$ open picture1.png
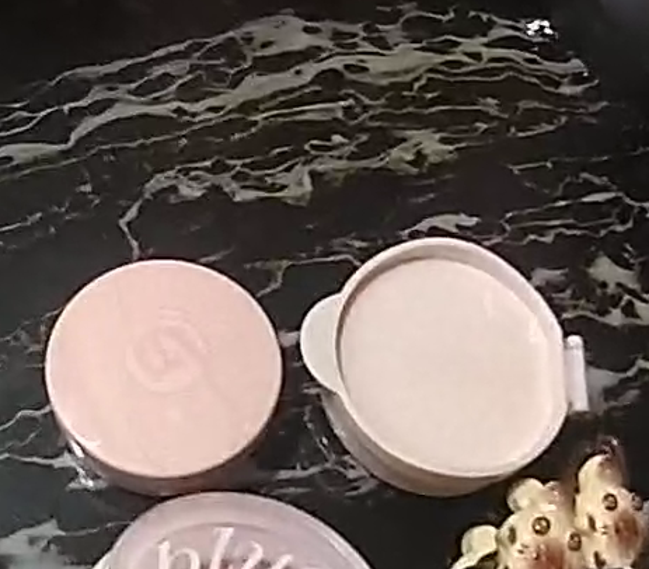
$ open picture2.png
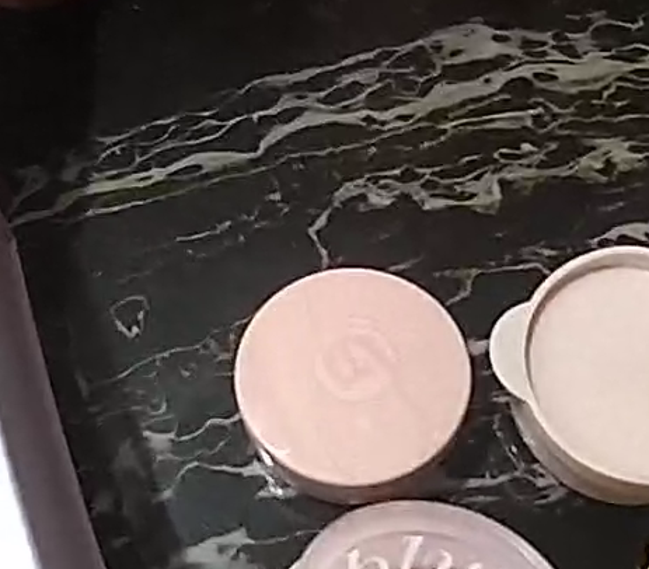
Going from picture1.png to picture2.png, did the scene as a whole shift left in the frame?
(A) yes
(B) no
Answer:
(B)
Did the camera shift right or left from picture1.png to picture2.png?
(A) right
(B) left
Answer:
(B)
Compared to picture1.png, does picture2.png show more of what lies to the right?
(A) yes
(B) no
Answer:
(B)
